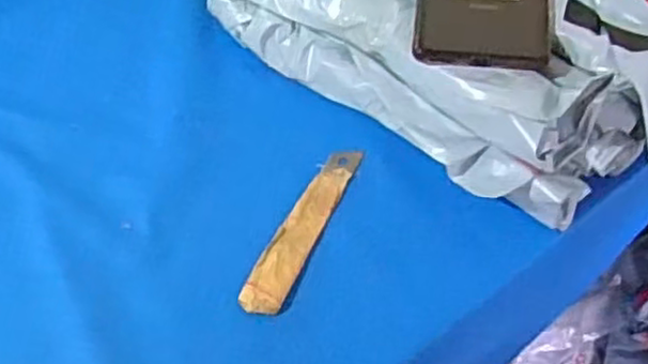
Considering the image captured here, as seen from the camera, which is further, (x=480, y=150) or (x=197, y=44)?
(x=197, y=44)

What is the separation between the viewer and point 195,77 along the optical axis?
503 millimetres

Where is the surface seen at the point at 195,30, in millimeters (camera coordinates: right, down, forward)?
(-86, -102, 520)

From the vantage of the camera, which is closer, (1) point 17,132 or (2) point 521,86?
(2) point 521,86

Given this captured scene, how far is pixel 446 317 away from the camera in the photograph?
42.0 cm

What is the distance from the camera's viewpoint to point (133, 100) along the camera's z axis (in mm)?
495

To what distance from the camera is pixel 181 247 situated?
43.8cm

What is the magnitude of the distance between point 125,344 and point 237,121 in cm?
14.9

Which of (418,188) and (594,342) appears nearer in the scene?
(418,188)

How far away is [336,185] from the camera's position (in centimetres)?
45.7

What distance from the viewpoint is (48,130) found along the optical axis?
48.1 cm

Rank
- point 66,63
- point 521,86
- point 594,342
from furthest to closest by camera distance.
point 594,342 → point 66,63 → point 521,86

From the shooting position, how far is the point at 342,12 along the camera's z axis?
46.8cm

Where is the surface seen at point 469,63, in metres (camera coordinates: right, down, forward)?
(0.081, -0.066, 0.427)

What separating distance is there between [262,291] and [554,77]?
0.201 m

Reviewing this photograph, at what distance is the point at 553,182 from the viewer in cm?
41.9

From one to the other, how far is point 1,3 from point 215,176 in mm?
210

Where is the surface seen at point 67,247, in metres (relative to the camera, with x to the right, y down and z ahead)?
(-0.142, 0.036, 0.442)

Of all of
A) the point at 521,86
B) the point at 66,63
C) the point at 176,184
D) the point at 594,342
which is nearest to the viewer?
the point at 521,86

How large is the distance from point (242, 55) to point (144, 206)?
0.122 meters

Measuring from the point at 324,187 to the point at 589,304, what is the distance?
643mm

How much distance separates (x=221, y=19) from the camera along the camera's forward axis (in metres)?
0.506
